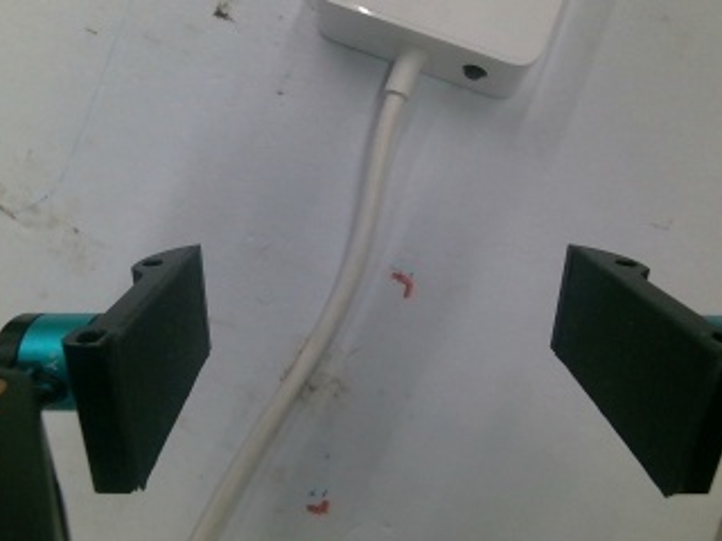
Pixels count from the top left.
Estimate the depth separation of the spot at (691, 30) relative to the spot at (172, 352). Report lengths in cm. 10.4 cm.
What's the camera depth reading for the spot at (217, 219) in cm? 20.0 cm.
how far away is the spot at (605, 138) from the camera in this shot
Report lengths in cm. 19.5 cm.
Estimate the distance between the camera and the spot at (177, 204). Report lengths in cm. 20.0 cm.
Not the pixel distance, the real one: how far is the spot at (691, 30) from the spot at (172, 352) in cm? 22.3 cm.
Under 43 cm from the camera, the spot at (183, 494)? Yes.
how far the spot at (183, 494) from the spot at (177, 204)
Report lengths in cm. 12.0 cm.
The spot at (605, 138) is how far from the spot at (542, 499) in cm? 14.3 cm.
